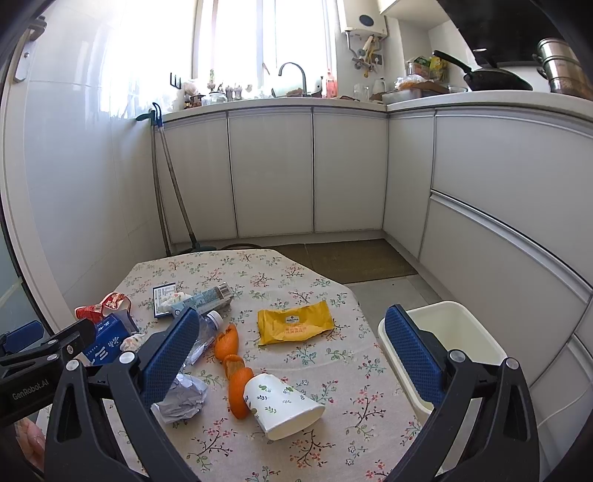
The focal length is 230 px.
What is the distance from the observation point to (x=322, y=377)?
297 millimetres

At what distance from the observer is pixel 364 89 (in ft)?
4.052

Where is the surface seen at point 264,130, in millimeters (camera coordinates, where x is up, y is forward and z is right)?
(544, 985, -132)

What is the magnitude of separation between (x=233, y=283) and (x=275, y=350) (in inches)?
8.46

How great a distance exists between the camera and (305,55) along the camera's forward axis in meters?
1.325

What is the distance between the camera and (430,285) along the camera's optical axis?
87.9cm

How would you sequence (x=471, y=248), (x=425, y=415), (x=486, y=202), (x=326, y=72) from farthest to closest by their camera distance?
(x=326, y=72), (x=471, y=248), (x=486, y=202), (x=425, y=415)

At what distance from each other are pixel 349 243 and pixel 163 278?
3.346ft

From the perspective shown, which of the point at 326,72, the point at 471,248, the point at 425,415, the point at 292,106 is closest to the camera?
the point at 425,415

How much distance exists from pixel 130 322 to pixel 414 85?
130.1cm

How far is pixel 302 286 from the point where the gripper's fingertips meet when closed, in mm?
401

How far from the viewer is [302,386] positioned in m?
0.283

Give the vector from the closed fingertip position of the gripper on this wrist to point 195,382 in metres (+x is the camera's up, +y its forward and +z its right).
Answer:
(-0.156, 0.130, -0.137)

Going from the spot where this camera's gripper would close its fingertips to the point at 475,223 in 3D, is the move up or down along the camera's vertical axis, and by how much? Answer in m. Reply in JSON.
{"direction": "up", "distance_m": 0.106}

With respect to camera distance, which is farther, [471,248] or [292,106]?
[292,106]

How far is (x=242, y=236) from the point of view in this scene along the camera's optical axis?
1.208 meters

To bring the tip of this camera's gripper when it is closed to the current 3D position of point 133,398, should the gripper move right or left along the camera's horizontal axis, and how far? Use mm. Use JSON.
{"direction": "left", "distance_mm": 48}

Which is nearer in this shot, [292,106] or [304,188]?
[292,106]

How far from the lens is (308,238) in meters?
1.267

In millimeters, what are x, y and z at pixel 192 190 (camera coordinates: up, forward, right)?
(281, 1063, -506)

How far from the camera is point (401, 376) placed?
0.891 feet

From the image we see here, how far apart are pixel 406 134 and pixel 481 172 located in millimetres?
484

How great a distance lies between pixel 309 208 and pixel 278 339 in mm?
900

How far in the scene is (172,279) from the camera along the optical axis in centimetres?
52.2

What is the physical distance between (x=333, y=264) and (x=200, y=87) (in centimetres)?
155.5

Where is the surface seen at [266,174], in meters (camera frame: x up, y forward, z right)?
(0.348, 1.077, -0.125)

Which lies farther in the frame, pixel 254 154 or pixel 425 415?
pixel 254 154
